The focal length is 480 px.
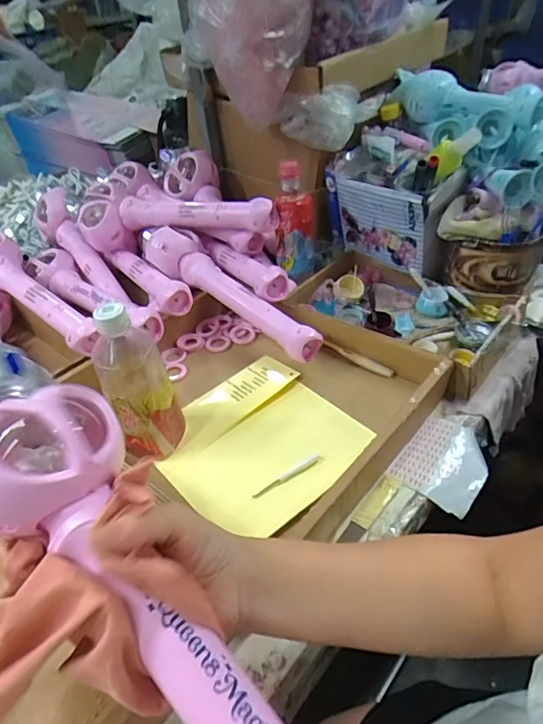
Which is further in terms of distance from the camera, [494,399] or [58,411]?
[494,399]

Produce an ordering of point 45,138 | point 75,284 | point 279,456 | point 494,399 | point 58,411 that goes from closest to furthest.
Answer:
1. point 58,411
2. point 279,456
3. point 494,399
4. point 75,284
5. point 45,138

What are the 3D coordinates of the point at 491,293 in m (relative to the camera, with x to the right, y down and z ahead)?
(0.319, -0.099, 0.705)

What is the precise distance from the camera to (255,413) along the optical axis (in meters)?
0.59

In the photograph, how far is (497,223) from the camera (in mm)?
662

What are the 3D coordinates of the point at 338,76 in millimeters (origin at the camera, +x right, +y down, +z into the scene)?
(101, -429, 727)

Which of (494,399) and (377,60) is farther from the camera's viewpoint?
(377,60)

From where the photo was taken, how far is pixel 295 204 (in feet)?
2.37

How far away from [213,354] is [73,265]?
30.8cm

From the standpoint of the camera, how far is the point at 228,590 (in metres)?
0.29

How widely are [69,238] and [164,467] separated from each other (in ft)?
1.57

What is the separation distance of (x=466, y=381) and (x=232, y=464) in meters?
0.29

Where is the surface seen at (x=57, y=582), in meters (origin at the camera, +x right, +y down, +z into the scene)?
(-0.111, 0.115, 0.252)

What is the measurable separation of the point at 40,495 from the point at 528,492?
0.94 m

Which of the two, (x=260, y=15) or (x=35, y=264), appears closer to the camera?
(x=260, y=15)

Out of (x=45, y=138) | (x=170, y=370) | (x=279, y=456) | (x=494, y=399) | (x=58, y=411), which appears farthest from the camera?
(x=45, y=138)

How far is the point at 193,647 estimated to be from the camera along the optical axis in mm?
254

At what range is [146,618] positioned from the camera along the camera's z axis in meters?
0.26

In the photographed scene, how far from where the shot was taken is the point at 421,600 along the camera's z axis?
12.69 inches

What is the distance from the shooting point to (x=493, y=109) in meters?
0.68

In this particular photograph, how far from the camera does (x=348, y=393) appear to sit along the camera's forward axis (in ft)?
2.08

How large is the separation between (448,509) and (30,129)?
50.97 inches

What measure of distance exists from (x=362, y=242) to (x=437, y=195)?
0.479ft
